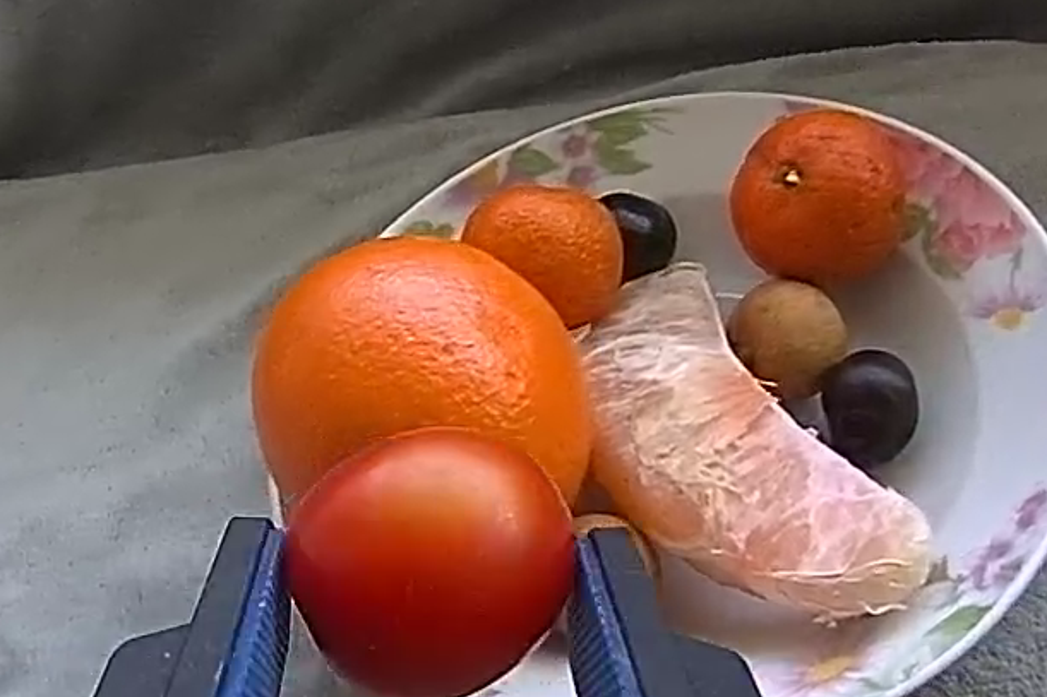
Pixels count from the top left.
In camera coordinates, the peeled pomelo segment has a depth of 18.4 centimeters.
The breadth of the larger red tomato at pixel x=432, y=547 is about 3.1 centimeters.
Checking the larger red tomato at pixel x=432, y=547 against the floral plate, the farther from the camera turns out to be the floral plate.
